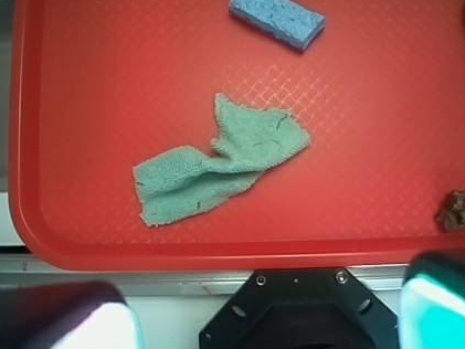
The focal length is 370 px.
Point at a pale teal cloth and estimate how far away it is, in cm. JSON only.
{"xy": [219, 164], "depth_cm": 26.5}
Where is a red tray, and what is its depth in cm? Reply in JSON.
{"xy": [31, 127], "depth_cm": 27.9}
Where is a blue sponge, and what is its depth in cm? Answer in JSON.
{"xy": [277, 14], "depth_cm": 27.7}
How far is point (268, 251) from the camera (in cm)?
27.0
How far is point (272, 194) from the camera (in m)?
0.28
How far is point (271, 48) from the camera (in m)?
0.29
